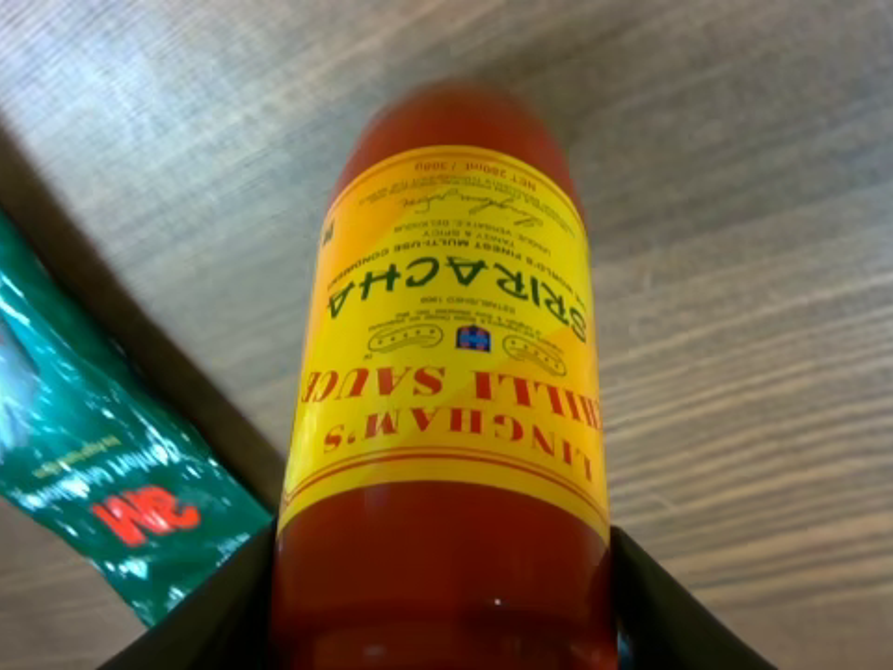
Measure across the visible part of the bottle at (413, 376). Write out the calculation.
Actual size: about 4.7 cm
Edges: (302, 376), (596, 376)
Apparent size = 596 - 302 = 294 px
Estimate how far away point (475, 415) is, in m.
0.08
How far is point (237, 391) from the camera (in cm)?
25.4
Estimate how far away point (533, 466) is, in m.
0.08
